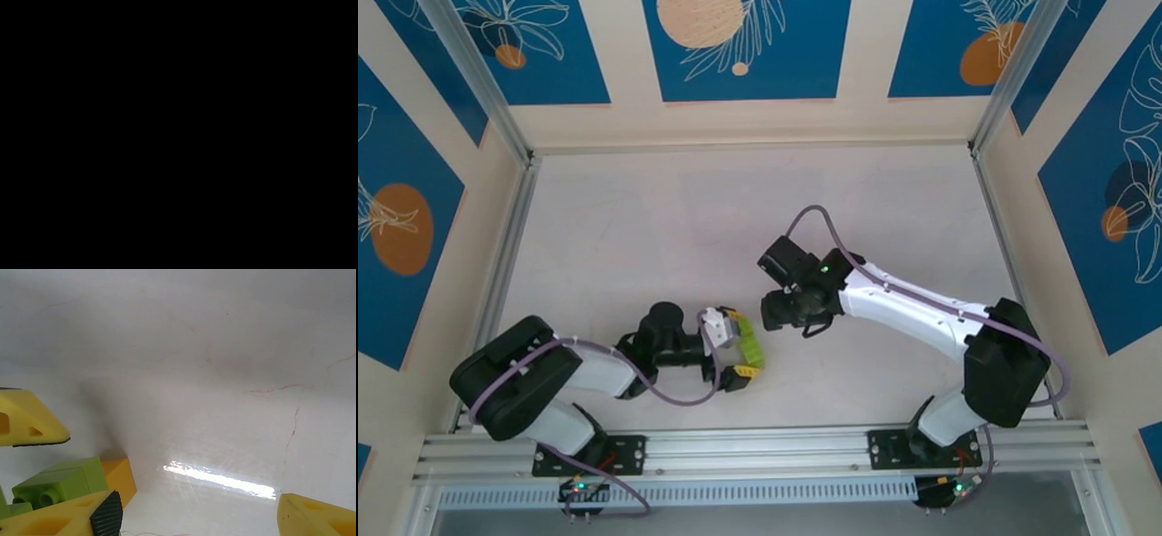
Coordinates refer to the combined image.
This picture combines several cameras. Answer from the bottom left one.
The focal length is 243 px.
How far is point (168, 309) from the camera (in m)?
0.173
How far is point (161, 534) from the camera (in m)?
0.212
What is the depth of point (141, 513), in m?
0.210
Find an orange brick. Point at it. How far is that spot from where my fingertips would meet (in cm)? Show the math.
Where the fingertips would meet: at (198, 503), depth ~ 9.4 cm
Orange brick: at (120, 479), depth ~ 18.7 cm
Ahead = object depth - fingertip depth = 18.7 - 9.4 = 9.3 cm
Right of the fingertips ~ -6.0 cm
Down from the fingertips ~ 1.5 cm
Distance = sqrt(ahead**2 + right**2 + down**2) = sqrt(9.3**2 + (-6.0)**2 + 1.5**2) = 11.2 cm
